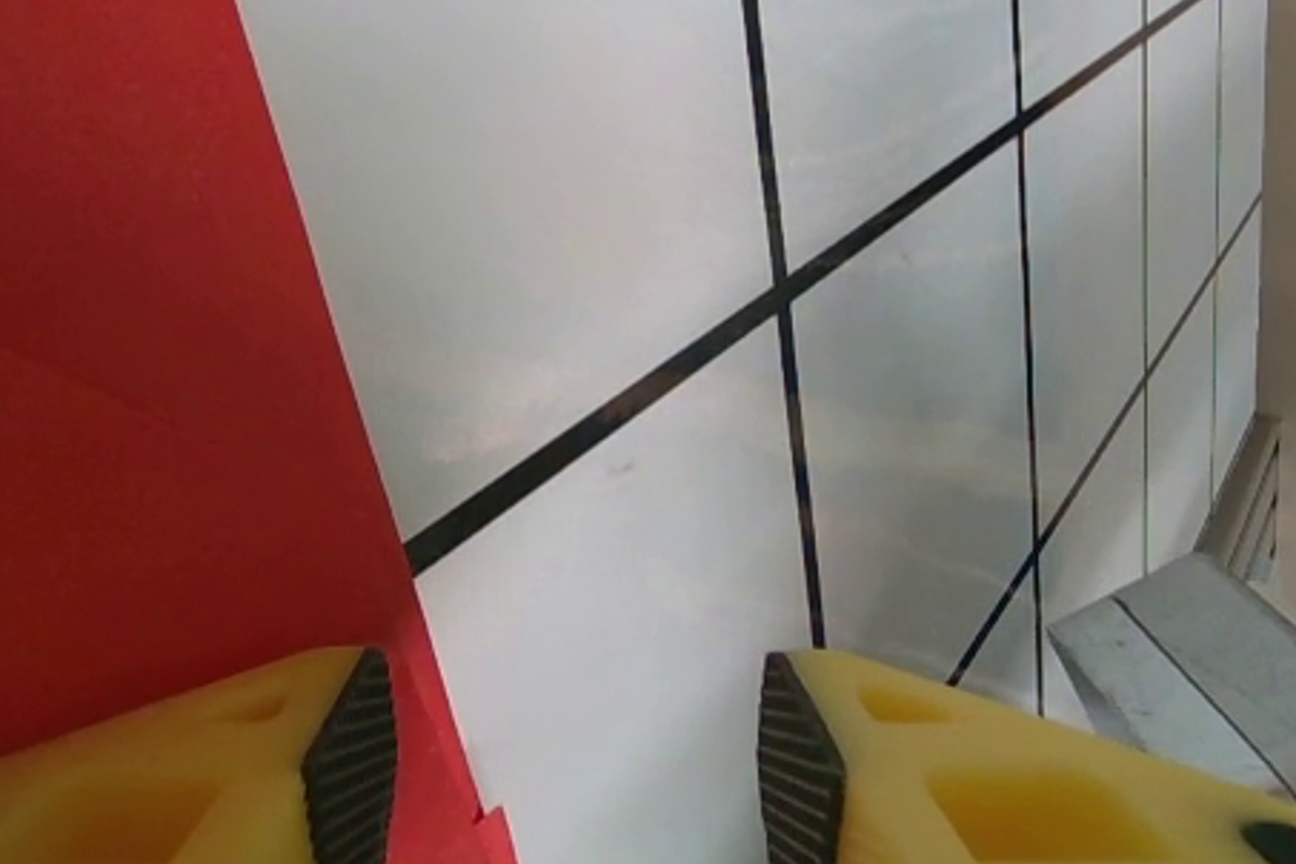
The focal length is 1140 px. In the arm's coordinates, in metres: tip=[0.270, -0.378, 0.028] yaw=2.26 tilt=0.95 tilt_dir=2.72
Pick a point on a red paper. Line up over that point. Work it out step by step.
Red paper: at (12, 464)
Spot straight below the gripper: (418, 643)
Offset right in the picture ≈ -0.037 m
Offset up in the picture ≈ 0.024 m
Picture right, in the arm's axes = (cos(yaw), sin(yaw)) = (cos(2.26), sin(2.26)) = (-0.636, 0.772)
Picture up, in the arm's axes = (-sin(yaw), cos(yaw)) = (-0.772, -0.636)
Move = offset right * picture right + offset up * picture up = -0.037 * (-0.636, 0.772) + 0.024 * (-0.772, -0.636) = (0.005, -0.044) m
New position = tip + move = (0.270, -0.378) + (0.005, -0.044) = (0.275, -0.422) m
Distance to move = sqrt(0.005^2 + (-0.044)^2) = 0.044 m
Lined up before moving (within 0.02 m)? 0.044 >= 0.02, so no
